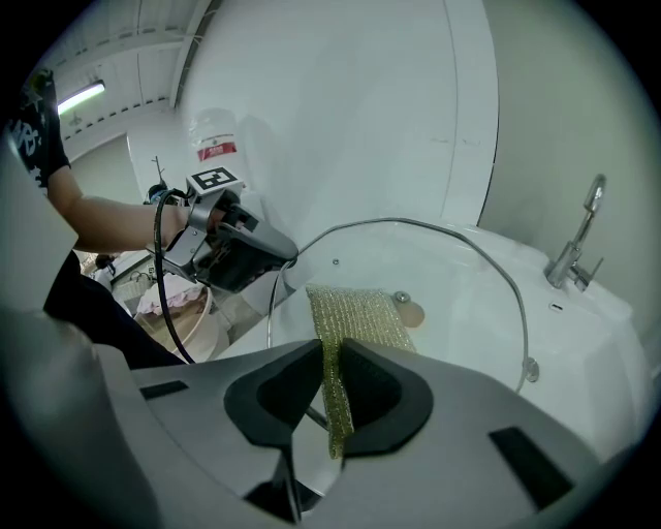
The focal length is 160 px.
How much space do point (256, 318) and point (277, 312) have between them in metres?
1.127

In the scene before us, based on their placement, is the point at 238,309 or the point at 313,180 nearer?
the point at 313,180

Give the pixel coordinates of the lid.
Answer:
(466,278)

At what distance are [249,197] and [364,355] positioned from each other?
37.18 inches

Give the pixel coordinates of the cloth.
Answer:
(355,320)

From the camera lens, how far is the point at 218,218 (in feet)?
0.522

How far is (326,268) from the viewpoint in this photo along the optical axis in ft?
0.814

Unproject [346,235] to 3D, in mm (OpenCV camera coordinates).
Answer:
(55, -113, 608)

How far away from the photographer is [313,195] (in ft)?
2.003

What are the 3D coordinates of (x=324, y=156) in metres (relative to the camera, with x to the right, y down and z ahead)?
(-0.027, -0.374, 0.481)

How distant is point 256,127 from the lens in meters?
0.588

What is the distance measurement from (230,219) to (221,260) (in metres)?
0.057

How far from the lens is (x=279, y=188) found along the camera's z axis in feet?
2.360

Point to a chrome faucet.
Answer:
[578, 243]

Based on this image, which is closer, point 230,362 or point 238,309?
point 230,362

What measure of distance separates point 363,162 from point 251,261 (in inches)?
16.72

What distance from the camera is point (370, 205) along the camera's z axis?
479mm

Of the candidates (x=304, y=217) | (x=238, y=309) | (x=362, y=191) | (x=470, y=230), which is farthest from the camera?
(x=238, y=309)

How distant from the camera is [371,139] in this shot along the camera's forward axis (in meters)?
0.363

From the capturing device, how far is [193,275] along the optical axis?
0.142 metres
